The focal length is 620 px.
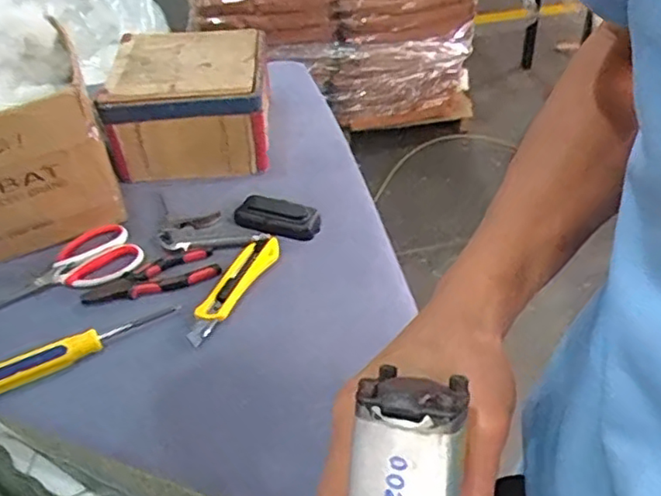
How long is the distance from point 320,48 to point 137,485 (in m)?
1.77

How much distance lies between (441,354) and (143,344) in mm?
452

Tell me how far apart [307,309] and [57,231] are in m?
0.35

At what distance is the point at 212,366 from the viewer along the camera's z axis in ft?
2.07

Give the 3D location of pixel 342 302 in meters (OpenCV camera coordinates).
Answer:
(0.014, 0.062, 0.705)

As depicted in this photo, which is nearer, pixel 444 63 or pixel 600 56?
pixel 600 56

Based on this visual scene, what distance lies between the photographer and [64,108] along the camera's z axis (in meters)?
0.68

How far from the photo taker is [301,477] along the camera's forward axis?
1.817ft

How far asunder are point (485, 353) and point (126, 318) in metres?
0.50

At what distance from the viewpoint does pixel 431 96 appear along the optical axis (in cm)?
208.3

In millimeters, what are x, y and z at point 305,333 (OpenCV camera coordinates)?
(-27, 93, 672)

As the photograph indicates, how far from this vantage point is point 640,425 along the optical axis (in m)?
0.26

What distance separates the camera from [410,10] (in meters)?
1.96

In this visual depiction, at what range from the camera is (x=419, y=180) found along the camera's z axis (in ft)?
7.05

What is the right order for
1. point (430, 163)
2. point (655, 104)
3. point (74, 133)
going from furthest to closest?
point (430, 163)
point (74, 133)
point (655, 104)

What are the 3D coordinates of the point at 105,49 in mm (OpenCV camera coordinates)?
(-778, -687, 2144)

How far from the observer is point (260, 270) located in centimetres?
72.9

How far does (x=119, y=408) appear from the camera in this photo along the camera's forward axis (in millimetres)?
593

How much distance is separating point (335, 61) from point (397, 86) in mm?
239

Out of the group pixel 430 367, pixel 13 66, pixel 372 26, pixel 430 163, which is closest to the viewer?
pixel 430 367

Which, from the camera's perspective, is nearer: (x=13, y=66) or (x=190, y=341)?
(x=190, y=341)

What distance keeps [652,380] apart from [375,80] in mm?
1900
